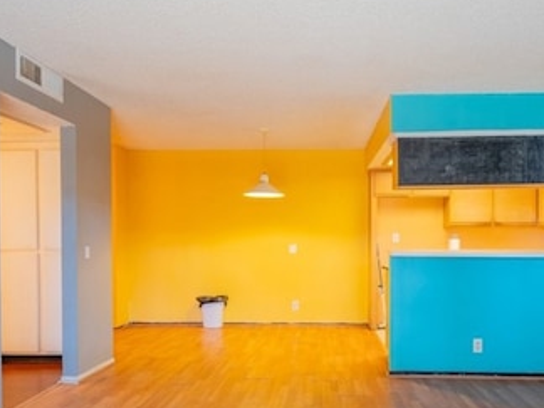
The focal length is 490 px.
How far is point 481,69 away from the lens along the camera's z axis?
368cm

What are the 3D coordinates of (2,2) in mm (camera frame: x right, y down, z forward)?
(-1434, -1064, 2883)

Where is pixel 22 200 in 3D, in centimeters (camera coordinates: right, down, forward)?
(-237, -1, 493)

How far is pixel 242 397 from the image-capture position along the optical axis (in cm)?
364

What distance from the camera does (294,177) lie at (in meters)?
7.05

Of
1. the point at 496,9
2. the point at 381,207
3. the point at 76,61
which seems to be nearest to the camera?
the point at 496,9

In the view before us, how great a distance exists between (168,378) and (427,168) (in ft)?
9.60

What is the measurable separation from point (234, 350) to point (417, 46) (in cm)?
362

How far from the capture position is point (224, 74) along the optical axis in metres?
3.90

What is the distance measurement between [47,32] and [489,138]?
3478mm

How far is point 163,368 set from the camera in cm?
455

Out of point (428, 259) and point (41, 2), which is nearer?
point (41, 2)

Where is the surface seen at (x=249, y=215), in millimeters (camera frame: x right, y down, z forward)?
(-303, 195, 7121)

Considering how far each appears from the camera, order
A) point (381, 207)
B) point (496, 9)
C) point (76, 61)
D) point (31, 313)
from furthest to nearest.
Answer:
1. point (381, 207)
2. point (31, 313)
3. point (76, 61)
4. point (496, 9)

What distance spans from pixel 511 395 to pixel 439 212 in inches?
139

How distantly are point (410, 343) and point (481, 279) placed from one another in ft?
2.74

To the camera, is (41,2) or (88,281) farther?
(88,281)

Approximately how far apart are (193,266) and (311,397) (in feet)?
12.7

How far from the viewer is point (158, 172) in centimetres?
730

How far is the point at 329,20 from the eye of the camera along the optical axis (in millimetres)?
2903

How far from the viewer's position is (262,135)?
6153 mm

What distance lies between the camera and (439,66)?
11.9 feet

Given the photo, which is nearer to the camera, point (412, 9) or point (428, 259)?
point (412, 9)
